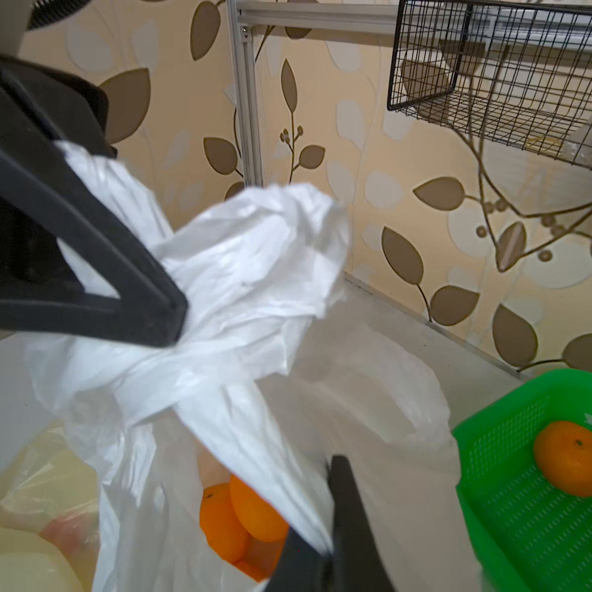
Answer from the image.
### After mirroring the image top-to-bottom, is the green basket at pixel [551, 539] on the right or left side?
right

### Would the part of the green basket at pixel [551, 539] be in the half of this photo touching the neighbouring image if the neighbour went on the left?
no

